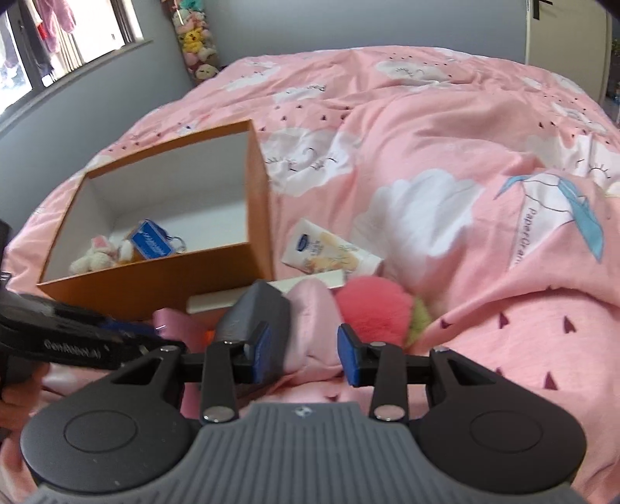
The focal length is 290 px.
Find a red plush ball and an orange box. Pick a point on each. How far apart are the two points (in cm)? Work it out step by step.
Red plush ball: at (371, 309), depth ≈ 24.0 cm
Orange box: at (155, 279), depth ≈ 26.3 cm
Gap in the image plane ≈ 20.7 cm
Depth gap = 26.3 − 24.0 = 2.3 cm
Distance = √(gap in the image plane² + depth gap²) = √(20.7² + 2.3²) = 20.8 cm
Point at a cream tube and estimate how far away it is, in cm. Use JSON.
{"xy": [329, 252], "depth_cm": 32.1}
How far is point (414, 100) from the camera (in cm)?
37.1
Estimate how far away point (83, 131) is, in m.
1.173
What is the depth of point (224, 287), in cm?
28.6
